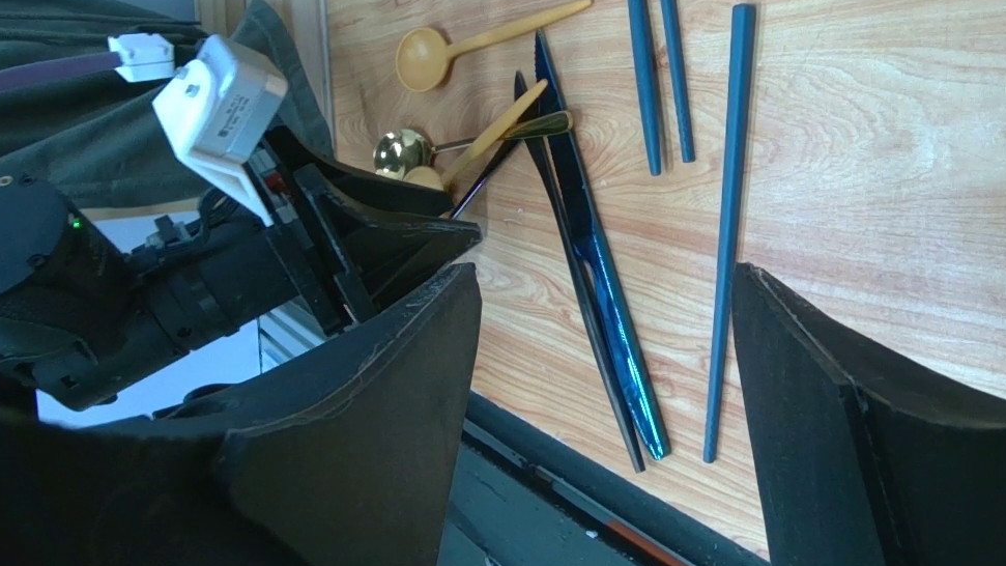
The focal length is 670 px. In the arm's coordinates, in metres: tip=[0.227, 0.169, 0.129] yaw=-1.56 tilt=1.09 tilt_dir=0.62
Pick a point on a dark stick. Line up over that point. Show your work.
Dark stick: pixel (724, 236)
Going straight down, the gripper lands at: (859, 234)
Gap right in the picture ≈ -0.054 m
Gap up in the picture ≈ -0.005 m
Picture right, in the arm's axes = (cos(yaw), sin(yaw)) = (cos(-1.56), sin(-1.56)) = (0.011, -1.000)
Picture up, in the arm's axes = (-sin(yaw), cos(yaw)) = (1.000, 0.011)
Move = gap right · picture right + gap up · picture up = -0.054 · (0.011, -1.000) + (-0.005) · (1.000, 0.011) = (-0.006, 0.054) m
Goal = tip + move = (0.227, 0.169) + (-0.006, 0.054) = (0.221, 0.223) m
Length of the move = √((-0.006)² + 0.054²) = 0.054 m
Lined up before the move (within 0.02 m)? 0.054 ≥ 0.02, so no
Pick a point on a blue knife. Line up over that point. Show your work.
Blue knife: pixel (597, 283)
Going straight down, the gripper lands at: (859, 234)
Gap right in the picture ≈ -0.132 m
Gap up in the picture ≈ -0.035 m
Picture right, in the arm's axes = (cos(yaw), sin(yaw)) = (cos(-1.56), sin(-1.56)) = (0.011, -1.000)
Picture up, in the arm's axes = (-sin(yaw), cos(yaw)) = (1.000, 0.011)
Move = gap right · picture right + gap up · picture up = -0.132 · (0.011, -1.000) + (-0.035) · (1.000, 0.011) = (-0.036, 0.132) m
Goal = tip + move = (0.227, 0.169) + (-0.036, 0.132) = (0.191, 0.301) m
Length of the move = √((-0.036)² + 0.132²) = 0.137 m
Lined up before the move (within 0.02 m)? 0.137 ≥ 0.02, so no
